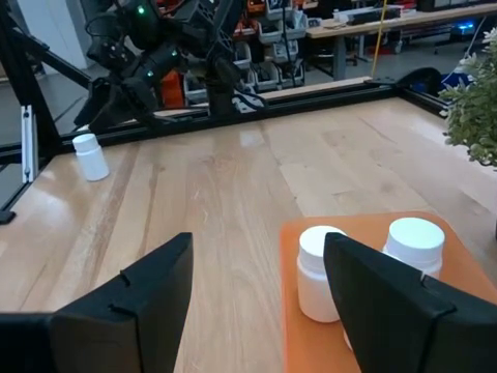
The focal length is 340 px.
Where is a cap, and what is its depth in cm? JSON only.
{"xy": [415, 238], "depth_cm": 23.2}
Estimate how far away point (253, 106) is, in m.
0.683
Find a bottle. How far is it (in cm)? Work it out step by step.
Location: (86, 145)
Edges: (82, 135), (98, 179)
Size in the image = √((98 - 82)² + (179 - 135)²) = 47 px
Physical size ≈ 7.4 cm
Distance = focal length × physical size / size in the image = 340 × 7.4 / 47 = 53.5 cm
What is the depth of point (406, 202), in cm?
38.4
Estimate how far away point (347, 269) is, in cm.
8.8
